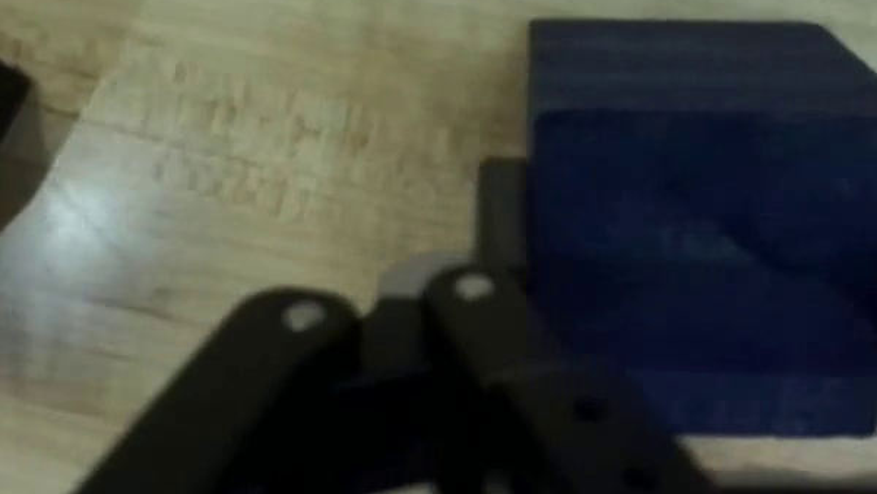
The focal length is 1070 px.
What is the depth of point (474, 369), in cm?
10.5
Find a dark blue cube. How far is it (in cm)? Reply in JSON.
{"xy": [719, 132], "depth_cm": 14.1}
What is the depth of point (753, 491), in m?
0.09
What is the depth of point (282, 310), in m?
0.11
